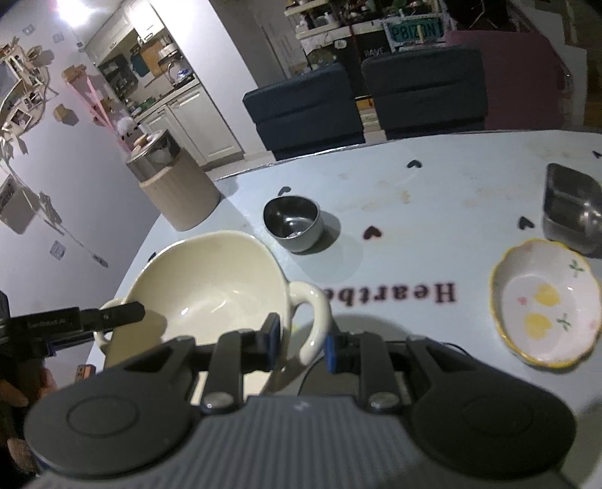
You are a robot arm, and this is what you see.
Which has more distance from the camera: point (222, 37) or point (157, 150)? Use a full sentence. In terms of distance to the camera, between point (157, 150) and point (222, 37) the larger belongs to point (222, 37).
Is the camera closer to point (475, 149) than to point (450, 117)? Yes.
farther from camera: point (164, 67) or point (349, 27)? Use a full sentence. Of point (164, 67) and point (349, 27), the more remote from the camera is point (164, 67).
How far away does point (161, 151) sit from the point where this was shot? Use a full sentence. From where the picture was taken, point (161, 151) is about 476 mm away.
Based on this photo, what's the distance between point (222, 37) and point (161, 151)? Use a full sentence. The straight-line distance between point (222, 37) and point (161, 151) is 1684 mm.
